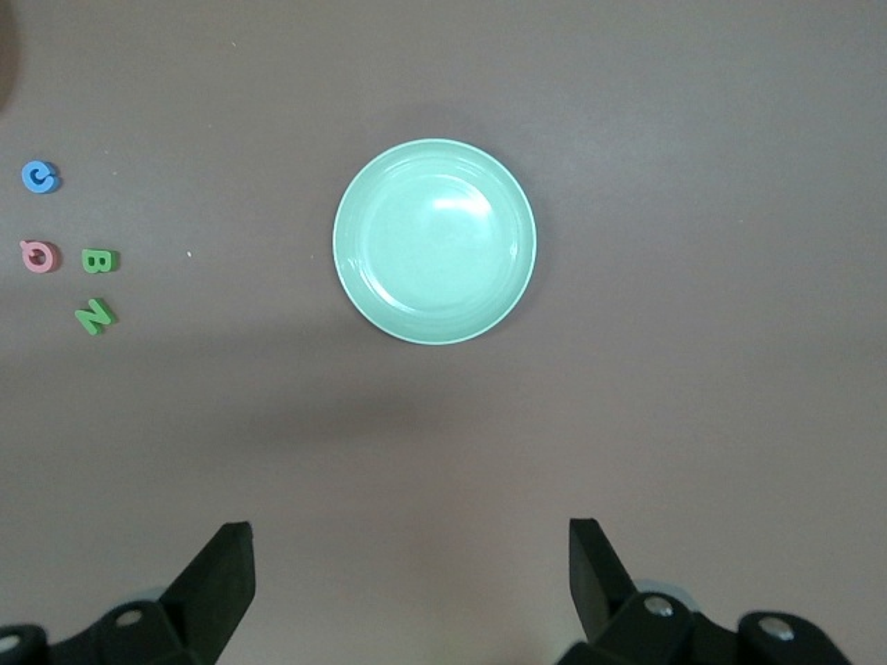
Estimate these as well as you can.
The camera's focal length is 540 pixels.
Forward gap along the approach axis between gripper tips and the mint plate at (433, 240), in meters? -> about 0.391 meters
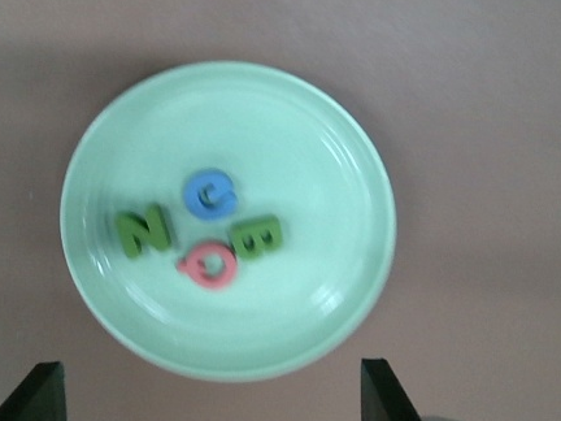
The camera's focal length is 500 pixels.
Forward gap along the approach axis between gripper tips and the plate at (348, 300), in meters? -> about 0.147 meters
